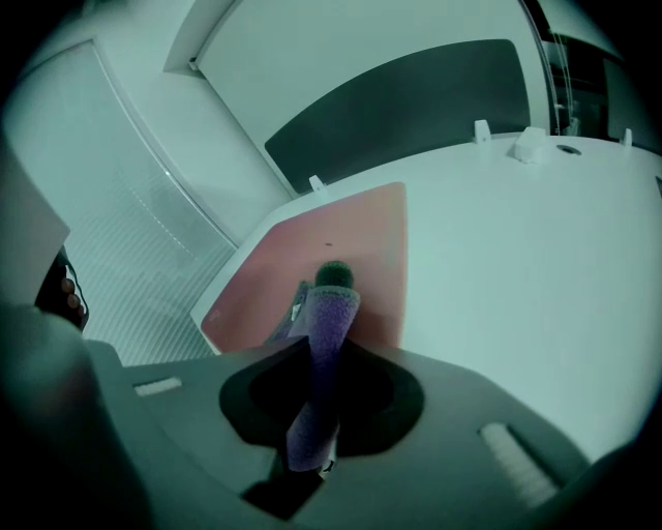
Prompt: Does the spot at pixel (187,200) or the spot at pixel (220,157) sit farther from the camera?
(1) the spot at pixel (187,200)
(2) the spot at pixel (220,157)
Response: 2

Prompt: The spot at pixel (237,215) vs the spot at pixel (209,292): how much deeper into the scene is the first?
(1) 5.9 inches
(2) 3.2 inches
(3) 10.8 inches
(4) 19.8 inches
Response: 1

Prompt: Along the viewing direction, how far away is the spot at pixel (458,201)?
(1) 13.5 inches
(2) 7.8 inches
Response: 2

